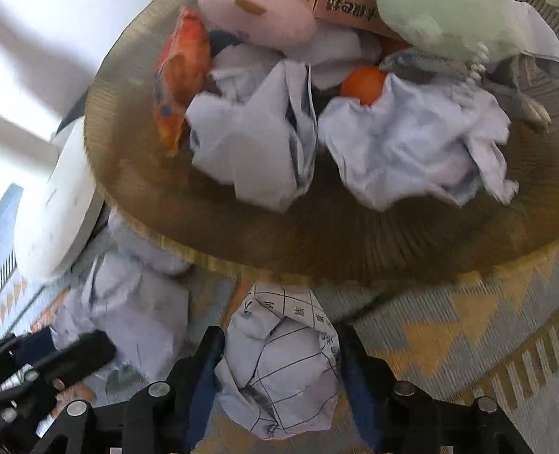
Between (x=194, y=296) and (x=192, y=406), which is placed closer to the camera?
(x=192, y=406)

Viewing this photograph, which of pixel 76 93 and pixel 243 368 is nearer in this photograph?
pixel 243 368

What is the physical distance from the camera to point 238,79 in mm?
116

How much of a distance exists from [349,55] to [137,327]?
165mm

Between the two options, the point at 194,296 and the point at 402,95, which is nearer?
the point at 402,95

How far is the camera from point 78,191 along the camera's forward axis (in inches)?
7.63

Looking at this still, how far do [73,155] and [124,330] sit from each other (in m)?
0.189

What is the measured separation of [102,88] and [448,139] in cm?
19.2

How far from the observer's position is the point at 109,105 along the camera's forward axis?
14.3cm

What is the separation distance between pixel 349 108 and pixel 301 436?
149 millimetres

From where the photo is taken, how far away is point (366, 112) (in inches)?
3.86

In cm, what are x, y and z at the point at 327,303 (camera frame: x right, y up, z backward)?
(2.3, -3.7, -13.5)

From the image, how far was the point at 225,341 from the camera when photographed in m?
0.101

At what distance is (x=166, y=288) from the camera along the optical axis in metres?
0.140

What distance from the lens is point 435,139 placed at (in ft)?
0.272

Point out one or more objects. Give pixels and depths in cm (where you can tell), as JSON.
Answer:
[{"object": "red snack bag", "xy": [180, 77]}, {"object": "basket", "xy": [368, 246]}, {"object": "printed grid", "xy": [281, 377], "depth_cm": 8.8}]

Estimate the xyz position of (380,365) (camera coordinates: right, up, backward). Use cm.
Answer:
(3.3, -4.4, -8.2)

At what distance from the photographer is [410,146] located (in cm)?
8.8
